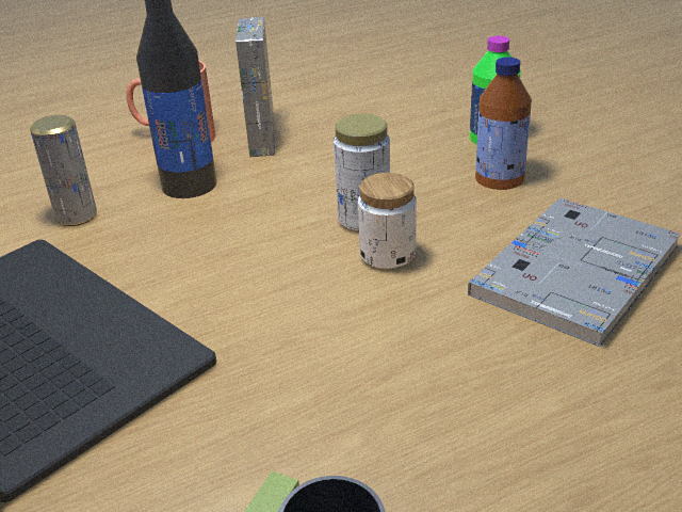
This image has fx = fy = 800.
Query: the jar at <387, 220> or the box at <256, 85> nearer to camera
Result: I'd say the jar.
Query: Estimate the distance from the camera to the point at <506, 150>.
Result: The depth is 101.9 cm.
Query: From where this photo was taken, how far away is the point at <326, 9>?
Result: I'd say 175.1 cm.
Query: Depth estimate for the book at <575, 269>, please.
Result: Maybe 86.4 cm.
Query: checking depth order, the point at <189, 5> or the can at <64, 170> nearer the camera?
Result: The closer one is the can at <64, 170>.
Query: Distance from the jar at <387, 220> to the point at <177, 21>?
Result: It's about 36.7 cm.
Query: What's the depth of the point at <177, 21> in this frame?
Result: Roughly 97.4 cm from the viewpoint.
